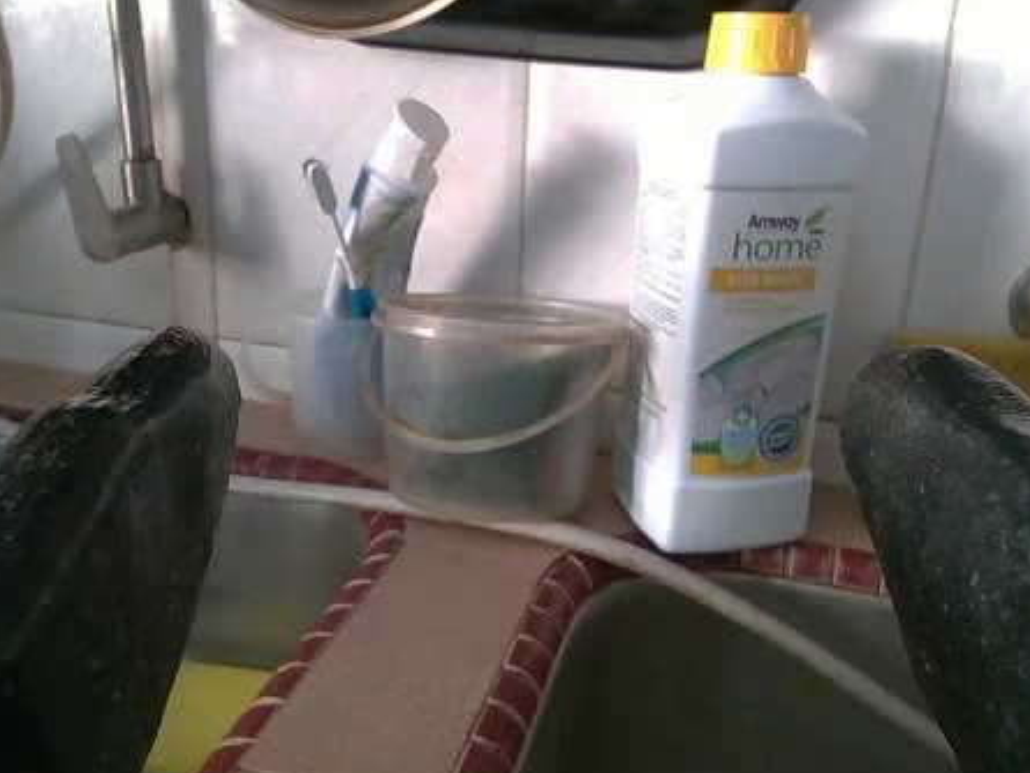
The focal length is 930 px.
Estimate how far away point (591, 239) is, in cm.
48.0
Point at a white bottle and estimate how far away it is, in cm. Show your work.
Position in the image: (748, 158)
Endpoints: (723, 548), (761, 15)
Size in pixels = √((761 - 723)² + (548 - 15)²) = 534 px
Actual size ≈ 22.1 cm
Distance from the camera = focal length · actual size / size in pixels = 930 · 22.1 / 534 = 38.5 cm
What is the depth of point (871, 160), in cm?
42.7
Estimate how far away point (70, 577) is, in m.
0.062
